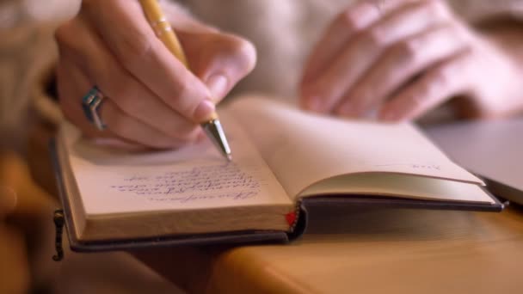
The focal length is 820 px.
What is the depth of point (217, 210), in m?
0.346
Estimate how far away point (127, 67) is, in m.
0.400
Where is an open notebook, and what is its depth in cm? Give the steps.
Location: (255, 179)
Edges: (62, 192), (478, 179)
Size in pixels = sqrt((478 - 62)^2 + (192 - 179)^2) = 416 px
Actual size ≈ 18.9 cm
Distance = focal length * actual size / size in pixels = 820 * 18.9 / 416 = 37.3 cm
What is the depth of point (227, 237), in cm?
34.8
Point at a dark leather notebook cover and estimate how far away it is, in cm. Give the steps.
Location: (253, 236)
Edges: (67, 229), (501, 205)
Size in pixels = sqrt((501 - 67)^2 + (229 - 205)^2) = 435 px
Actual size ≈ 18.6 cm
Distance = focal length * actual size / size in pixels = 820 * 18.6 / 435 = 35.1 cm
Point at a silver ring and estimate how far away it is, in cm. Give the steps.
Location: (94, 107)
Edges: (91, 88), (98, 129)
Size in pixels = sqrt((98 - 91)^2 + (129 - 88)^2) = 42 px
Actual size ≈ 2.1 cm
Distance = focal length * actual size / size in pixels = 820 * 2.1 / 42 = 41.0 cm
